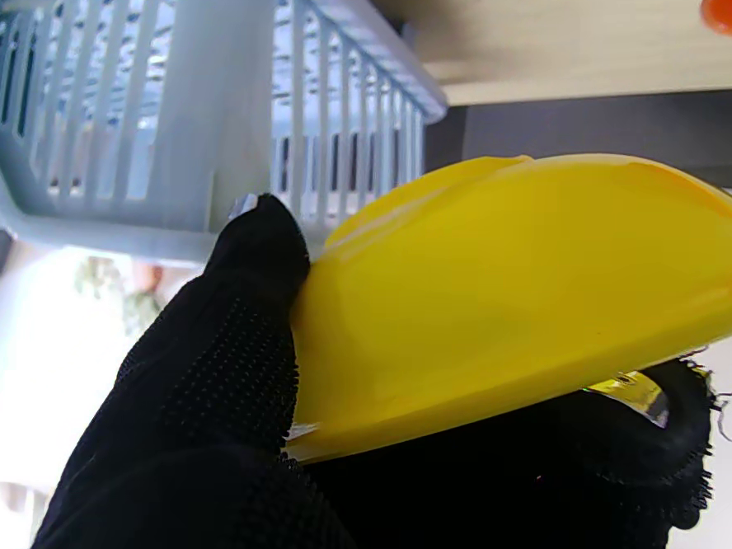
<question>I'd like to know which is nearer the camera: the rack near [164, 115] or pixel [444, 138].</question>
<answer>The rack near [164, 115].</answer>
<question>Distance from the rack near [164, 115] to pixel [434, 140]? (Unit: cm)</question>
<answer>Approx. 46.9 cm.</answer>
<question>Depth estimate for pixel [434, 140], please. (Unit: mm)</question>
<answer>Approx. 598 mm.</answer>
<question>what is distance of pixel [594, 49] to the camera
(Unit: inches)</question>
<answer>Approx. 14.8 in.</answer>
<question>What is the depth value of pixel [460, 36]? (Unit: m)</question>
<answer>Approx. 0.372 m.</answer>
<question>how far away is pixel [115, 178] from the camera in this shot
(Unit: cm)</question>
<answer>Approx. 18.2 cm.</answer>
